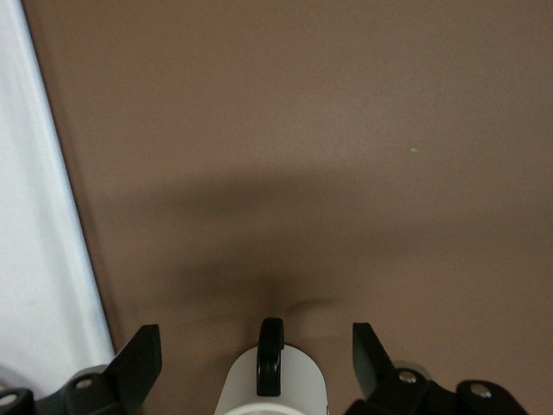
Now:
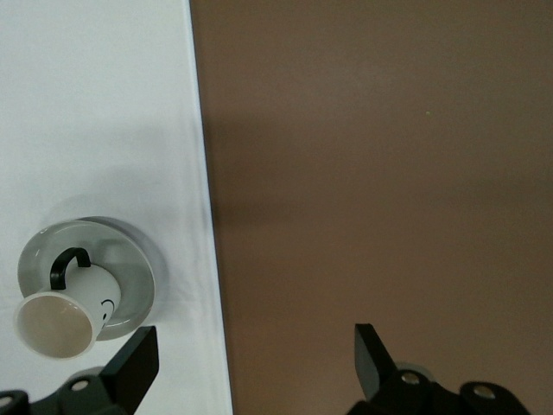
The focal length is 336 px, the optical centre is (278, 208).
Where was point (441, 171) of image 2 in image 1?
[443, 241]
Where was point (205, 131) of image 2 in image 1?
[87, 225]
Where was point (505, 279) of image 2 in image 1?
out of view
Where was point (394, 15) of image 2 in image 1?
[322, 25]
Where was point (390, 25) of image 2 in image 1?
[320, 40]
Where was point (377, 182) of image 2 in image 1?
[345, 269]
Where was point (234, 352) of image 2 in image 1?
out of view
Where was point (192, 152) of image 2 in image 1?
[73, 255]
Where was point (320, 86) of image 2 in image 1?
[234, 140]
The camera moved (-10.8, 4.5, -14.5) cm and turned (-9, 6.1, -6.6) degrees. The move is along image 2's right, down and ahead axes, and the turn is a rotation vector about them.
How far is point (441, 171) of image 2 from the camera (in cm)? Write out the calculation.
Same point in image 1: (443, 241)
Lens distortion: small
With the camera's turn undone = (443, 241) rotated by (9, -6.1, 6.6) degrees = (398, 204)
Shift in x = 398 - 441 = -43 px
Pixels from centre = 398 - 278 = 120 px
Depth = (focal length * move right - pixels from centre * move ahead) / shift = (336 * (-10.8) - 120 * (-14.5)) / (-43) = (-3628.8 - (-1740)) / (-43) = -1888.8 / (-43) = 43.9 cm
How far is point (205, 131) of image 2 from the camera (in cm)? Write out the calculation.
Same point in image 1: (87, 225)
Lens distortion: small
With the camera's turn undone = (87, 225) rotated by (9, -6.1, 6.6) degrees = (37, 145)
Shift in x = 37 - 205 = -168 px
Pixels from centre = 37 - 278 = -241 px
Depth = (focal length * move right - pixels from centre * move ahead) / shift = (336 * (-10.8) - (-241) * (-14.5)) / (-168) = (-3628.8 - 3494.5) / (-168) = -7123.3 / (-168) = 42.4 cm
